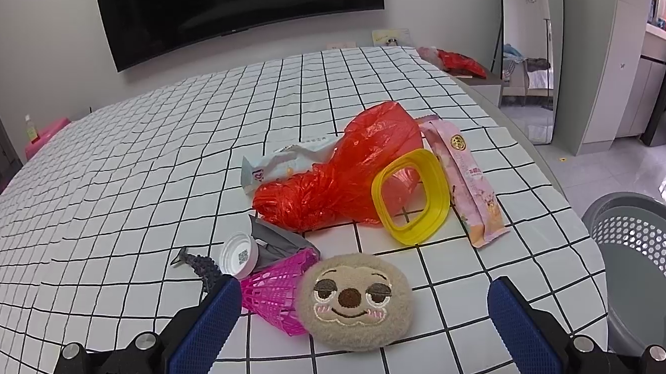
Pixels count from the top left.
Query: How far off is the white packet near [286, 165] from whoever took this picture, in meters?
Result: Around 0.272 m.
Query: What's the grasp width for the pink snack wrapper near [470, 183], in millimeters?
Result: Around 31 mm.
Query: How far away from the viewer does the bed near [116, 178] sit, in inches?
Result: Around 14.2 in.
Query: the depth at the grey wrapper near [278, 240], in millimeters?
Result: Around 237 mm.
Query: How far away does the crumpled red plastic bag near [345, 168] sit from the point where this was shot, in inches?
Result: Around 9.7 in.
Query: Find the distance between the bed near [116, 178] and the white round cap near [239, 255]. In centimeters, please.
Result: Around 31.3 cm.
